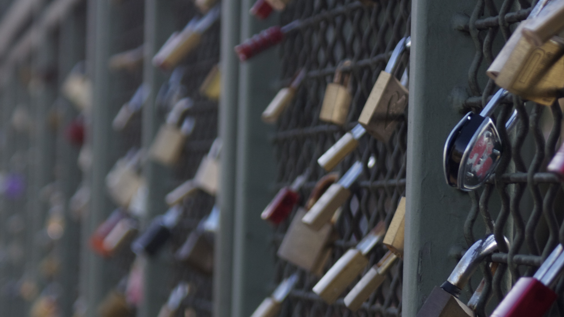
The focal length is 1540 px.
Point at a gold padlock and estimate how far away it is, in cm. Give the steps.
Position in the image: (348, 266)
Endpoints: (321, 299), (384, 225)
Span in pixels = sqrt((384 - 321)^2 + (299 - 225)^2) = 97 px
Physical span: about 5.3 cm
Depth = focal length * physical span / span in pixels = 1540 * 5.3 / 97 = 84.1 cm
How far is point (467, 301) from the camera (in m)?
0.745
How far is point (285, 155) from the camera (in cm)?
104.2
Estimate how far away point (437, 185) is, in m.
0.747
